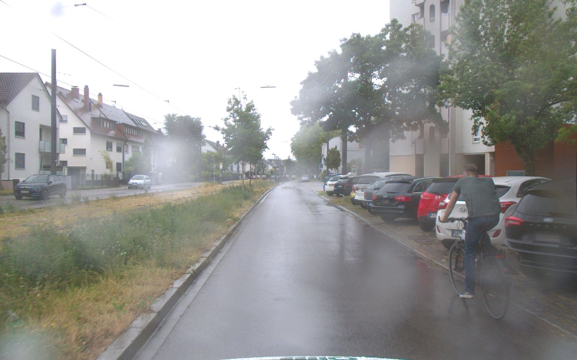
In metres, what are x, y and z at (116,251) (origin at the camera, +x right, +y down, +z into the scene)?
(-2.69, 1.08, 7.38)

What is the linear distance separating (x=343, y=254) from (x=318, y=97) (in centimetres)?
1771

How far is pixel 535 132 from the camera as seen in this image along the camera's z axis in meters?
20.6

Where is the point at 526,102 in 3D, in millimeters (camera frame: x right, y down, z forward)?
(10332, -3156, 21438)

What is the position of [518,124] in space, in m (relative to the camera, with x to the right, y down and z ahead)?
(10.28, -2.31, 22.13)

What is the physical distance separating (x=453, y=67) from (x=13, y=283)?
22.6 m

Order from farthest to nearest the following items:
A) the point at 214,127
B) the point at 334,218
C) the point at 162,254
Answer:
the point at 214,127 > the point at 334,218 > the point at 162,254

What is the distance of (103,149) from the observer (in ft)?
212

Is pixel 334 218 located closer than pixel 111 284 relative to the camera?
No

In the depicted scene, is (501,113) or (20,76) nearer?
(501,113)

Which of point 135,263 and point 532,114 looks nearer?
point 135,263

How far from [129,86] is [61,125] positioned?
25.5m

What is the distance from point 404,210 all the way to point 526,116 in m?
10.7

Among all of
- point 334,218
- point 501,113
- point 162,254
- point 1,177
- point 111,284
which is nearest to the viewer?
point 111,284

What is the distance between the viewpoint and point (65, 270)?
6.28 m

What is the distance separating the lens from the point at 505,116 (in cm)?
2078

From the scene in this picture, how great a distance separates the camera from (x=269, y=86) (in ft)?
133

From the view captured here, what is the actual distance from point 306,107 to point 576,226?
831 inches

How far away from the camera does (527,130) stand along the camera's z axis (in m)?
20.9

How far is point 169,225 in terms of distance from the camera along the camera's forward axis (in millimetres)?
10096

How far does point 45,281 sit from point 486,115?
64.5ft

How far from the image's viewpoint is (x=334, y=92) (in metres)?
26.3

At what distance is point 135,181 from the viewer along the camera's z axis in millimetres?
52329
